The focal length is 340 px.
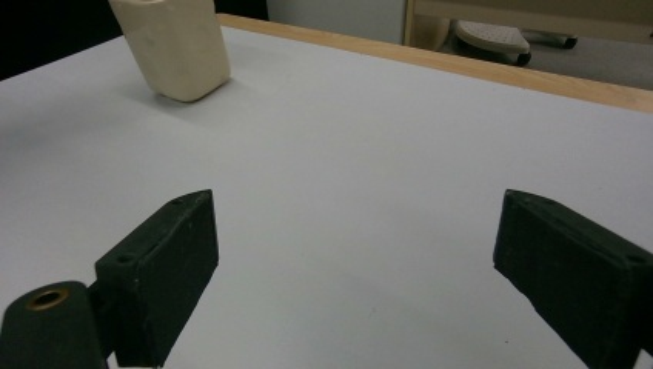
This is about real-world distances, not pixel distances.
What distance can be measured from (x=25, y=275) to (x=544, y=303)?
296 millimetres

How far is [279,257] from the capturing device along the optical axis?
0.222m

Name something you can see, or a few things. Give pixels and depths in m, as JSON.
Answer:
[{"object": "cup", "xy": [173, 46], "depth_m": 0.330}]

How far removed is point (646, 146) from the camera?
27.6 cm

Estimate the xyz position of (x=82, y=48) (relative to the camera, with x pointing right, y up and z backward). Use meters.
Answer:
(-0.678, 0.379, -0.925)

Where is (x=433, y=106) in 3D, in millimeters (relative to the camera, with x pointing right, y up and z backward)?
(110, 79, -341)

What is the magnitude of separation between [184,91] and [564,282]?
37.7 cm

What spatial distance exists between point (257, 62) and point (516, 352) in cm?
41.9

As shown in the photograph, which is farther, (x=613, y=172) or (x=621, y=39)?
(x=621, y=39)

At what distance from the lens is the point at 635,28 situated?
1.035m

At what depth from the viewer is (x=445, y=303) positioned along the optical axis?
191 millimetres

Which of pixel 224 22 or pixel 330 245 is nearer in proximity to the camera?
pixel 330 245

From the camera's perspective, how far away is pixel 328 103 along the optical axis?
35.8 cm

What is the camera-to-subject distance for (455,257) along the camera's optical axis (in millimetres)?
212

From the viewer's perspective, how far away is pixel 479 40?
1629mm

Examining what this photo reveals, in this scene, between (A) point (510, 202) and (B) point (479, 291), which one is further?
(B) point (479, 291)

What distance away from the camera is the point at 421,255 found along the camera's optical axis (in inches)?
8.46

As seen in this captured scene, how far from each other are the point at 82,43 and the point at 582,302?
3.939 ft
